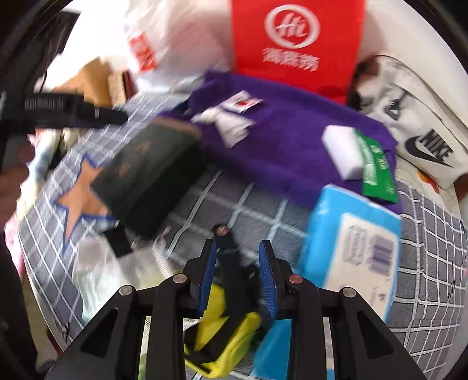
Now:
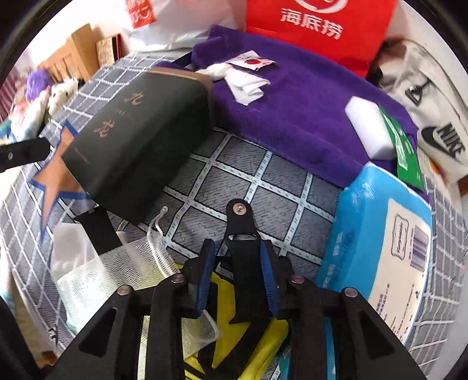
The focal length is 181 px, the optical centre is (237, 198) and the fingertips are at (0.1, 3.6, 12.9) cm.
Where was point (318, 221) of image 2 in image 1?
[290, 237]
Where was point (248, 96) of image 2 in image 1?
[234, 139]
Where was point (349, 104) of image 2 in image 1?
[325, 133]
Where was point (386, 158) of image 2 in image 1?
[357, 178]
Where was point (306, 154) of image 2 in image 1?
[276, 185]
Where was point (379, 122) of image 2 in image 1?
[351, 146]
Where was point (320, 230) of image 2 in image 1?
[292, 244]
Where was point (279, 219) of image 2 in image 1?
[256, 237]
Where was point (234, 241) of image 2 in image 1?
[221, 253]
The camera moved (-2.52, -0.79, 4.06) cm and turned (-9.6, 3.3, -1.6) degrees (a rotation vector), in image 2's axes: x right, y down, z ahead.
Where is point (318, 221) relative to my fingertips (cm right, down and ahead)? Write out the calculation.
In image 1: (290, 237)
Lens distortion: too large to triangulate
Depth by eye ≈ 14.0 cm
Right of the camera ≈ 6.8 cm
Down from the camera ≈ 1.9 cm
Offset = (right, down, depth) - fingertips = (6.8, 1.9, 14.0) - (0.1, 3.6, 12.9) = (6.7, -1.7, 1.1) cm
Between the fingers? no
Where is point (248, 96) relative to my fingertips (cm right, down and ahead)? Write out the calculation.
In image 1: (234, 139)
Lens distortion: noticeable, but triangulation still works here
With the camera's turn undone = (234, 139) rotated by (9.6, -3.3, 1.6) degrees = (225, 103)
Shift in x = 225 - 248 = -23 px
Pixels from centre = 225 - 237 = -12 px
Depth = (focal length * move right - pixels from centre * move ahead) / shift = (181 * (-2.52) - (-12) * 4.06) / (-23) = (-456.12 - (-48.72)) / (-23) = -407.4 / (-23) = 17.7 cm
Right of the camera ≈ 1.2 cm
Down from the camera ≈ -11.3 cm
Offset = (right, down, depth) - fingertips = (1.2, -11.3, 17.7) - (0.1, 3.6, 12.9) = (1.1, -14.9, 4.8) cm
Between the fingers? no
